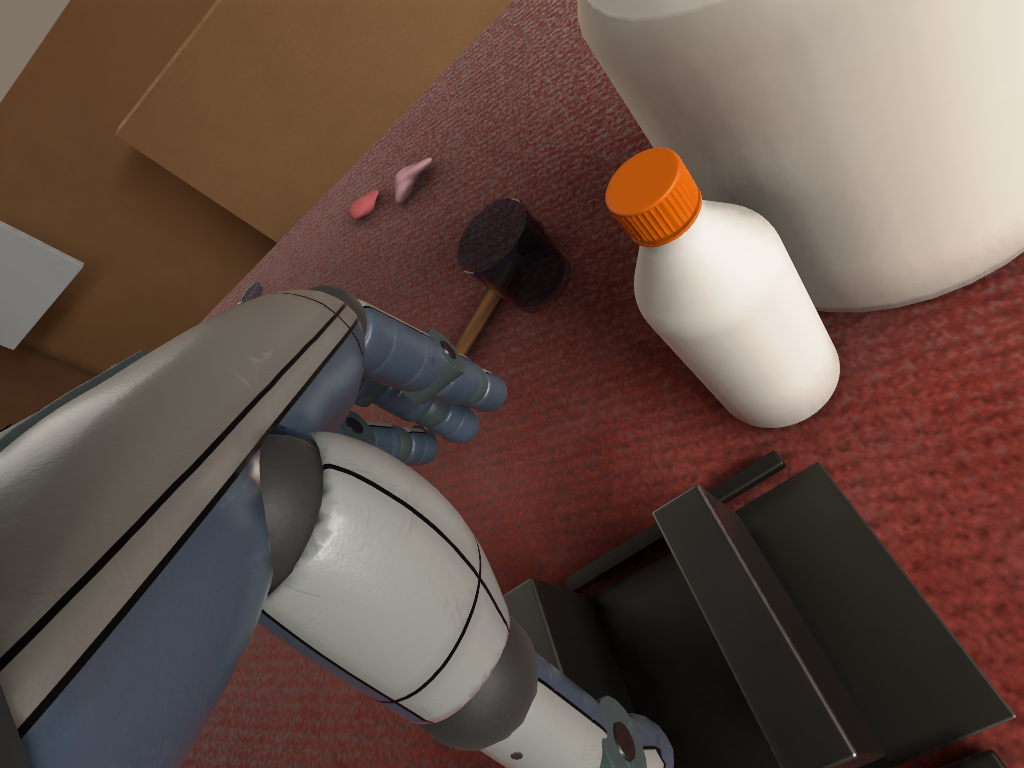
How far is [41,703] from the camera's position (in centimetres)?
4.8

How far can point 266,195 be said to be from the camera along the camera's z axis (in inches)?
65.14

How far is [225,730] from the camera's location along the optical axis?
52.4 centimetres

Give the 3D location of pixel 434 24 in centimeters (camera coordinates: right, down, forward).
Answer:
(-19.0, -88.1, 147.2)

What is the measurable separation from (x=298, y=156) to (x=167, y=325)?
0.971m

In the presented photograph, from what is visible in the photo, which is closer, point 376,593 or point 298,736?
point 376,593

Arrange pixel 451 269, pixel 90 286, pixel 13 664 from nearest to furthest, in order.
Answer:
1. pixel 13 664
2. pixel 451 269
3. pixel 90 286

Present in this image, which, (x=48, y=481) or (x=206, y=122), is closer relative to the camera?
(x=48, y=481)

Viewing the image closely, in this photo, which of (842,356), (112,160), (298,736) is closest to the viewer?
(842,356)

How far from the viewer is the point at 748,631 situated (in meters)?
0.249

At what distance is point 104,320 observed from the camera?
2095 millimetres

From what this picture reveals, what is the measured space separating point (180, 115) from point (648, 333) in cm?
150.4

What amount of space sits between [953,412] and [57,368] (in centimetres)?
258.3

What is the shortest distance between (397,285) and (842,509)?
0.495 metres

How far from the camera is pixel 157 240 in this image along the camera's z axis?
1948mm

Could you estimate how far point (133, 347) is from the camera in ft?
7.225

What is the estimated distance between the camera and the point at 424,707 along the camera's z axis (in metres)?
0.089

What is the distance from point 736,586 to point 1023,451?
145mm

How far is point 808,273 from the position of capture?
1.052ft

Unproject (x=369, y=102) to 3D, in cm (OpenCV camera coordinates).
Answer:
(-37.0, -73.0, 155.8)

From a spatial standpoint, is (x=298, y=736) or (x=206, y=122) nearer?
(x=298, y=736)

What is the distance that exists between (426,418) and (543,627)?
0.164 metres

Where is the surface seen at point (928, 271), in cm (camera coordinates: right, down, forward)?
(20.8, -5.6, 30.0)
